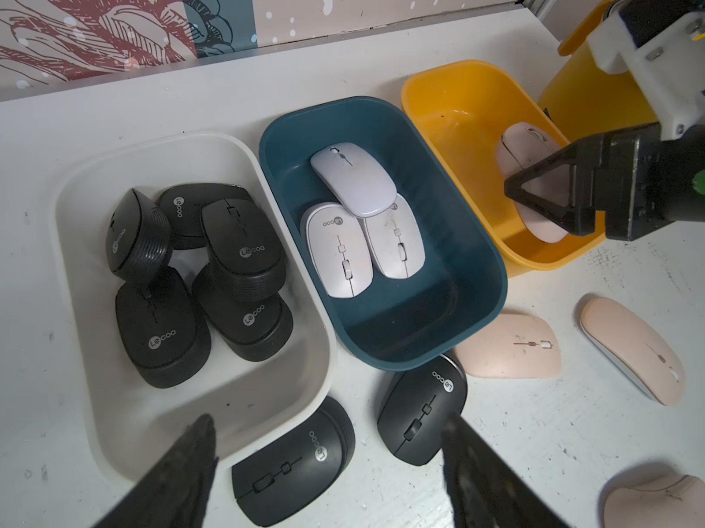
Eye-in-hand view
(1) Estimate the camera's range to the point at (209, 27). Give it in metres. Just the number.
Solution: 0.379
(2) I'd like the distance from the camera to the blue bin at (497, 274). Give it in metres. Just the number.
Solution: 0.277
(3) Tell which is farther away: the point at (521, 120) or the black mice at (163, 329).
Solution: point at (521, 120)
